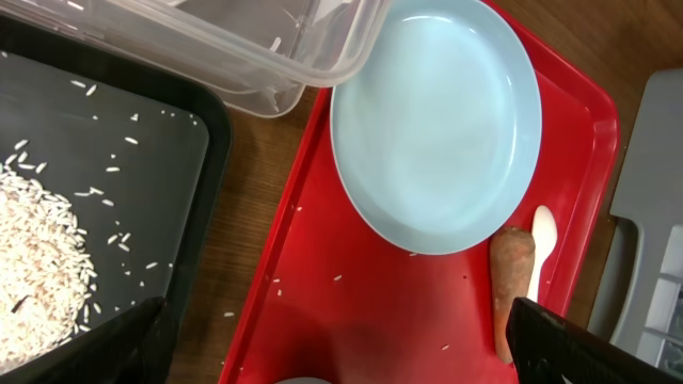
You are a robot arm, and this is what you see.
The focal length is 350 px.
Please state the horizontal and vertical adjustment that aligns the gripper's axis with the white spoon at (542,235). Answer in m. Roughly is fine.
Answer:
Move the gripper 0.19 metres right and 0.10 metres down.
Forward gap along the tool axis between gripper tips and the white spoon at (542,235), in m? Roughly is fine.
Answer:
About 0.20 metres, forward only.
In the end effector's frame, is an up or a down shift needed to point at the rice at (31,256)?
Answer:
For pointing at the rice at (31,256), the required vertical shift in the end effector's frame is down.
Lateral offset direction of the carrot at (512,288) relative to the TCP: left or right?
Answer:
Easy: right.
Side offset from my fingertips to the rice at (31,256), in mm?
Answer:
Approximately 160 millimetres left.
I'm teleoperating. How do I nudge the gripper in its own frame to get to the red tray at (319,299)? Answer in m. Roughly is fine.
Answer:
In the gripper's frame, the offset from the fingertips to the red tray at (319,299) is 0.02 metres left, 0.10 metres down and 0.11 metres forward.
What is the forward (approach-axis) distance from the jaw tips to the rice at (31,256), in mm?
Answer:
It's 73 millimetres.
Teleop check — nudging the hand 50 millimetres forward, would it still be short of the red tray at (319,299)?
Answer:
yes
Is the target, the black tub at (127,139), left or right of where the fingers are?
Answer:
Confirmed: left.
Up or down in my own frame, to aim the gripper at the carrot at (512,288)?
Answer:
To aim directly at the carrot at (512,288), the end effector must shift, in its own frame, down.
